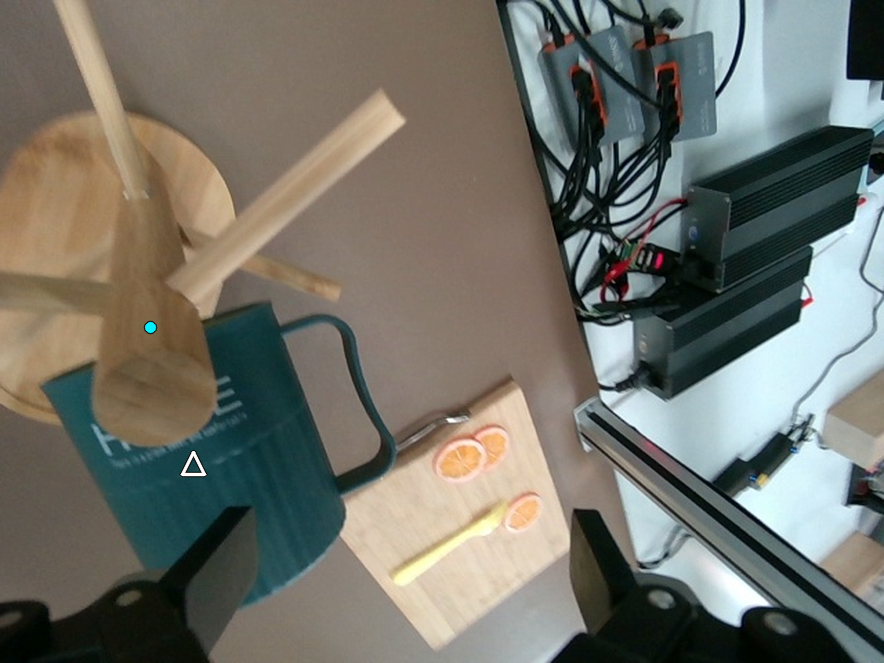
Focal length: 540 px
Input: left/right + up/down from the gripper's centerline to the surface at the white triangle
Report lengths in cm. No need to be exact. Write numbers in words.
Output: left by seven centimetres, up by two centimetres
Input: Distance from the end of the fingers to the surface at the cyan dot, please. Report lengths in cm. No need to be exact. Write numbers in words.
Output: ten centimetres
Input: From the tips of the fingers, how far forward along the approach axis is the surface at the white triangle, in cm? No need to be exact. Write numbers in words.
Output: one centimetre
